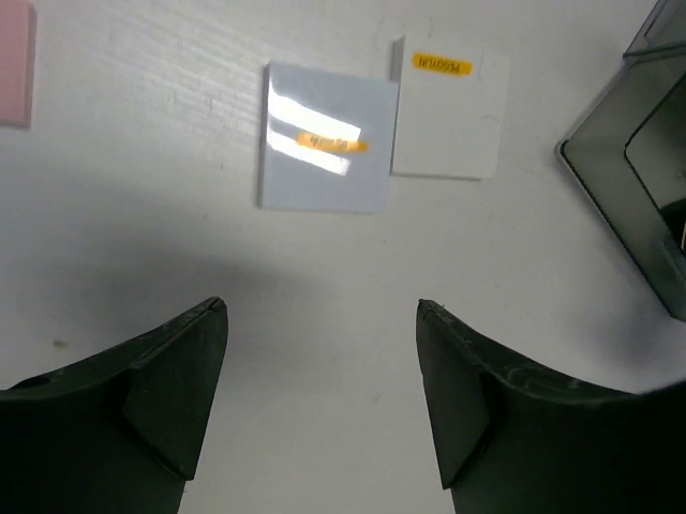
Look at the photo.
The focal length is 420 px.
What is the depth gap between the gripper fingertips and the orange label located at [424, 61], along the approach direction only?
Estimated 6.6 in.
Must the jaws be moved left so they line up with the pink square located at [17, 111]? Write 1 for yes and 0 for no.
1
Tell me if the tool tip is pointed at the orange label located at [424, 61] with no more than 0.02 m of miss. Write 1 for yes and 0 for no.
0
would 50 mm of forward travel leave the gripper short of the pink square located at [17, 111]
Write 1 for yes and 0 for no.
1
